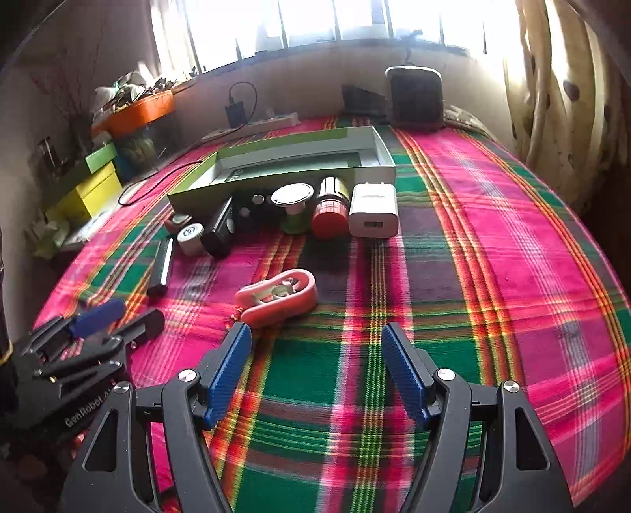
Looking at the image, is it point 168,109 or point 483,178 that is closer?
point 483,178

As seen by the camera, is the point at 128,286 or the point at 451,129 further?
the point at 451,129

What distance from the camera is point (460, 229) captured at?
174 mm

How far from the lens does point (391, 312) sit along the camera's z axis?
0.440 ft

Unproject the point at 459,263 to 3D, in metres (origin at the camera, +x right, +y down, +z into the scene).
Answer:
(0.103, -0.001, 0.150)

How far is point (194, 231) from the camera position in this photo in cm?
19.8

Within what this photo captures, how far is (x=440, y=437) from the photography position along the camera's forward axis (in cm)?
4.5

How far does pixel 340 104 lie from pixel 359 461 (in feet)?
2.277

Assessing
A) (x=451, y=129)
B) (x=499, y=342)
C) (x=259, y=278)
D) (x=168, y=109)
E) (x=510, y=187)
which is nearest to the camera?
(x=499, y=342)

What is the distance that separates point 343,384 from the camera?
0.109 m

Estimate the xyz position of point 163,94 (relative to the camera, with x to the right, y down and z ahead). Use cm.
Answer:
(-44.3, -50.1, 47.7)

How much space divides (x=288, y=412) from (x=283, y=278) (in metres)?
0.077

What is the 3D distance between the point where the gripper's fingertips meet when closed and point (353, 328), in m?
0.021

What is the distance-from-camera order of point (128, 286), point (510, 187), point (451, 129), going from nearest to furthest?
1. point (128, 286)
2. point (510, 187)
3. point (451, 129)

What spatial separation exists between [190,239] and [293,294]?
0.119 m

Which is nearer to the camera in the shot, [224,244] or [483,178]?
[224,244]

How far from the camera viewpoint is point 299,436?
0.305 ft

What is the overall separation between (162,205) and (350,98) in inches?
20.22

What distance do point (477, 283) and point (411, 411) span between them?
108 mm

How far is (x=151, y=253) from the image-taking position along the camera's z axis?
0.224 meters

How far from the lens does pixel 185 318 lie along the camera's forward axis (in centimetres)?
15.3

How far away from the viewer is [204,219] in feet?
0.804

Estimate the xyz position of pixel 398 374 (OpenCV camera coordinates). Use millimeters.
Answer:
(34, 45, 88)

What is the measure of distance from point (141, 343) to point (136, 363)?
0.091 feet

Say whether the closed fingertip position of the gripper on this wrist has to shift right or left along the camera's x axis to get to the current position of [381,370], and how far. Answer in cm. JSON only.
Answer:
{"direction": "right", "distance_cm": 3.3}

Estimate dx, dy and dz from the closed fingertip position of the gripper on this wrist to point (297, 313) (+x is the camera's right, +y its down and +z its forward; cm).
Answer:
(-1.0, -0.8, 1.1)

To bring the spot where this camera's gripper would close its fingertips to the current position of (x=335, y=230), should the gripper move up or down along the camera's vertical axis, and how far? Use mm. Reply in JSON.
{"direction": "up", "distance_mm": 62}
